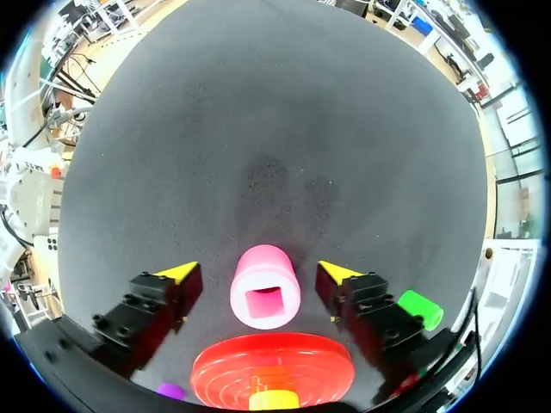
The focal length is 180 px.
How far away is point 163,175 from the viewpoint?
5.23 inches

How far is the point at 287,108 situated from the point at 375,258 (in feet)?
0.47

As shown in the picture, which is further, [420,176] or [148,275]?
[420,176]

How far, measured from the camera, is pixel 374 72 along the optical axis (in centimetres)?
13.9

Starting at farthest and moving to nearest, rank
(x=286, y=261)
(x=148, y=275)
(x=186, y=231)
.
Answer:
(x=186, y=231)
(x=286, y=261)
(x=148, y=275)

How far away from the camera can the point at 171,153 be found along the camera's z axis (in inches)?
5.27

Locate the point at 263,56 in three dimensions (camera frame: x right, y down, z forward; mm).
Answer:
(-2, -145, 140)

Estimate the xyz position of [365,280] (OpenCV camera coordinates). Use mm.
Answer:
(46, 36, 69)

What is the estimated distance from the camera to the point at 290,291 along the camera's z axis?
0.239ft

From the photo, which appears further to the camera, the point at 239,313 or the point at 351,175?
the point at 351,175

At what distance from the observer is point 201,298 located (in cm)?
12.5

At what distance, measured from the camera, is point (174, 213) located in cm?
13.1

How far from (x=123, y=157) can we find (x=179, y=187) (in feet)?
0.26

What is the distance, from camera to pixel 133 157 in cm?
13.4

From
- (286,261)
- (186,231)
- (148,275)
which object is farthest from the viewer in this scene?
(186,231)

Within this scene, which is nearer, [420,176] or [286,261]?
[286,261]

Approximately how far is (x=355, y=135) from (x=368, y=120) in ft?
0.08

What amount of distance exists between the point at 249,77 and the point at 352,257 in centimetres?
17.8

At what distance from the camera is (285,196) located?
0.429 ft

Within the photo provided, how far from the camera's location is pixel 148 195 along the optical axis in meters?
0.13

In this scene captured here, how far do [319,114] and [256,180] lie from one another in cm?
7.7

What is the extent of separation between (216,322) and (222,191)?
0.11 m

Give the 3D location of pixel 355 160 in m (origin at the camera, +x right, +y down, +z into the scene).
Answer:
(0.073, -0.033, 0.132)
